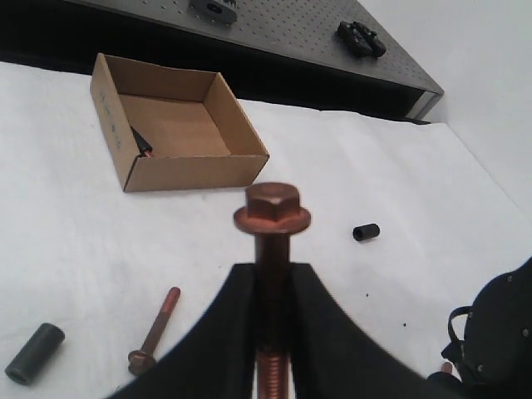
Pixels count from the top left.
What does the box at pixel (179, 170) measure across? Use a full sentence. The span of the box at pixel (179, 170) from edge to edge is 6.2 in.
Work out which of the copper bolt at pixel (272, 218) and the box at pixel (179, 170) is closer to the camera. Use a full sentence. Between the box at pixel (179, 170) and the copper bolt at pixel (272, 218), the nearer to the camera turns out to be the copper bolt.
